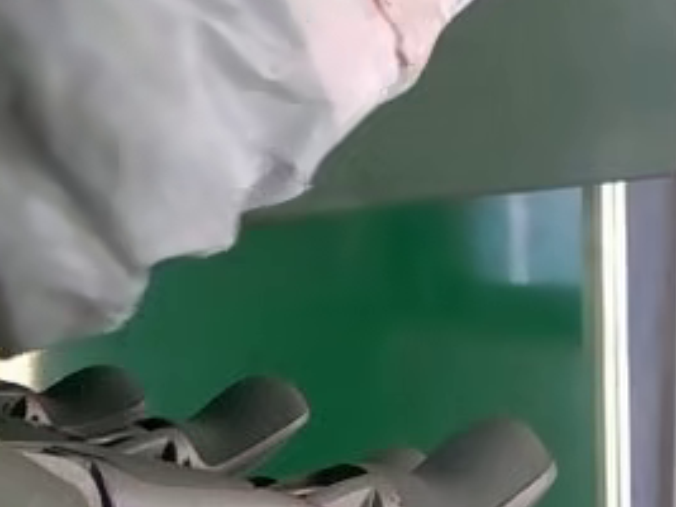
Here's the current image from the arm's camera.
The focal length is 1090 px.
Question: Tell which is farther away: the point at 517,237 or the point at 512,79.
Options: the point at 512,79 | the point at 517,237
Answer: the point at 517,237

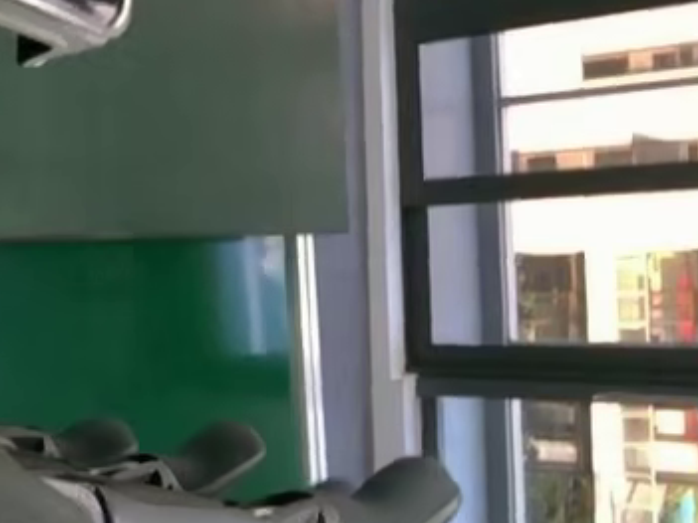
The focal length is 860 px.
Question: Tell which is farther away: the point at 460,388 or the point at 197,271.
Options: the point at 460,388 | the point at 197,271
Answer: the point at 460,388

